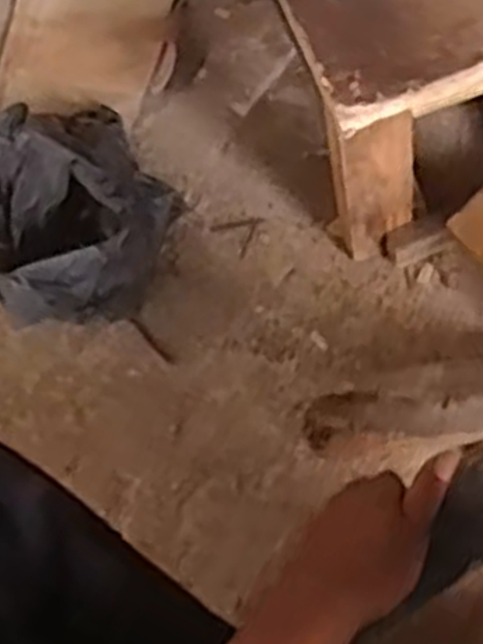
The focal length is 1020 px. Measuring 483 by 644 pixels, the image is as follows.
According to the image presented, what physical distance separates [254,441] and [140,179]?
22.0 centimetres

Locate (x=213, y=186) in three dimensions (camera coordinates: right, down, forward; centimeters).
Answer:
(-2.4, -11.6, 87.2)

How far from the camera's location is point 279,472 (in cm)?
78.0

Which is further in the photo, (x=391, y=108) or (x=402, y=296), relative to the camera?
(x=402, y=296)

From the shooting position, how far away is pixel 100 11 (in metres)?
0.942

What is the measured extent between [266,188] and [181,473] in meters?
0.249

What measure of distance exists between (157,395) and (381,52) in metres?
0.322

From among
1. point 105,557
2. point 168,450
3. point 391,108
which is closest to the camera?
point 105,557

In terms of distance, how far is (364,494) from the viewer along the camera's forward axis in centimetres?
64.2

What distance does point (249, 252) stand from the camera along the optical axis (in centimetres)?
84.5

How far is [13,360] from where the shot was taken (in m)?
0.838

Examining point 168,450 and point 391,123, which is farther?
point 168,450

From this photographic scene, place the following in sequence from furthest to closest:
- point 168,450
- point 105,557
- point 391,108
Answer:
point 168,450 > point 391,108 > point 105,557

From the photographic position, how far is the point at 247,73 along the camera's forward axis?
913 mm

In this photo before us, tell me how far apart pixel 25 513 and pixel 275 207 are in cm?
40.6

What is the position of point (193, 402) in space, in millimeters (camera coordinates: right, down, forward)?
(-35, 60, 806)

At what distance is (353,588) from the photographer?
0.552 metres

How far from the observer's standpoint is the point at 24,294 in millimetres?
697

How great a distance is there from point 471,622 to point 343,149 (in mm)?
340

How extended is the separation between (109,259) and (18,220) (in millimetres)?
84

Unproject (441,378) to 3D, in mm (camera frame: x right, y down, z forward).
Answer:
(148, 42, 753)

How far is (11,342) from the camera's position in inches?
33.22
